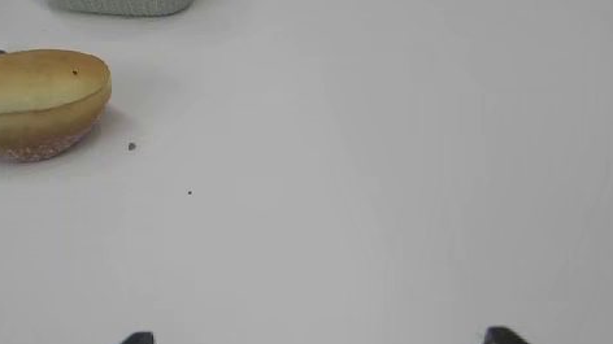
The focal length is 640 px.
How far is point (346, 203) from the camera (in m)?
0.42
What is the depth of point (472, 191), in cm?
43.5
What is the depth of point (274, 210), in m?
0.41
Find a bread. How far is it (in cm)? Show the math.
Location: (24, 105)
Edges: (5, 54), (15, 160)
Size in pixels = sqrt((15 - 5)**2 + (160 - 54)**2) = 106 px
Real size ~ 6.6 cm
Depth = focal length * real size / size in pixels = 640 * 6.6 / 106 = 39.8 cm
